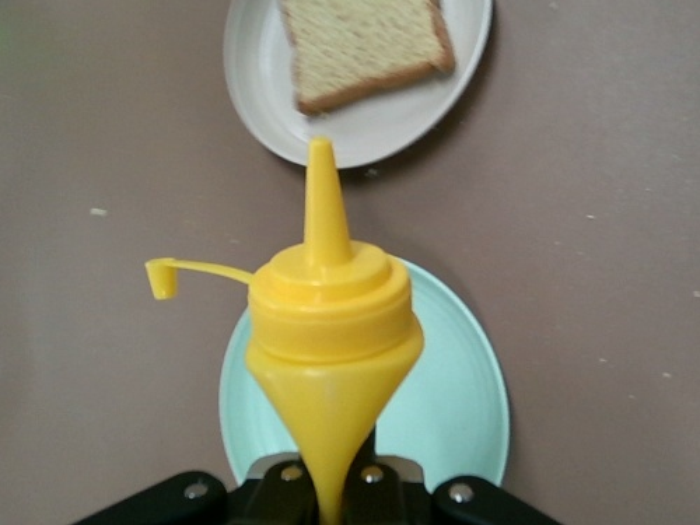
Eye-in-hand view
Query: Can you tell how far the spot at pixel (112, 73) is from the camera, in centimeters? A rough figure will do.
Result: 50 centimeters.
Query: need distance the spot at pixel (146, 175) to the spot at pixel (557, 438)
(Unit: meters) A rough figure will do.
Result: 0.38 meters.
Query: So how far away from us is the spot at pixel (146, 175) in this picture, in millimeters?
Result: 468 millimeters.
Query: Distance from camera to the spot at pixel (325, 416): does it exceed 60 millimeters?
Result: Yes.
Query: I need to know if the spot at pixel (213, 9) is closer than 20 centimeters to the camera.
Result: No.
